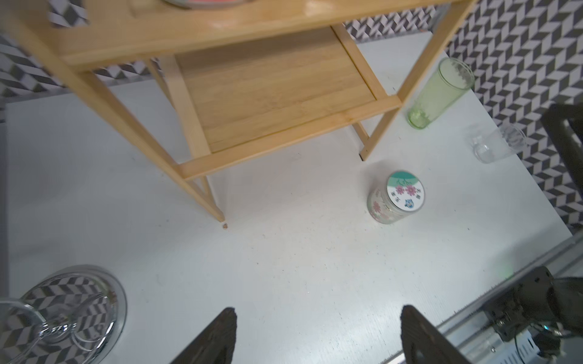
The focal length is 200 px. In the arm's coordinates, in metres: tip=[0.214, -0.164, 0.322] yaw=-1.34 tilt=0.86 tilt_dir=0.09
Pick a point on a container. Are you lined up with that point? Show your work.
Container: pixel (398, 198)
Where the gripper would land if it went straight down: (283, 290)
Offset right in the image ≈ 0.195 m
Offset up in the image ≈ 0.143 m
Image right, in the arm's axes = (cos(yaw), sin(yaw)) = (cos(-1.34), sin(-1.34)) = (0.229, -0.973)
Image up, in the arm's axes = (-sin(yaw), cos(yaw)) = (0.973, 0.229)
Move = offset right × image right + offset up × image up = 0.195 × (0.229, -0.973) + 0.143 × (0.973, 0.229) = (0.184, -0.157) m
Target = tip + move = (0.214, -0.164) + (0.184, -0.157) = (0.398, -0.321) m
Length of the move = √(0.184² + (-0.157)²) = 0.242 m
Lined up (within 0.02 m)? 0.242 ≥ 0.02, so no
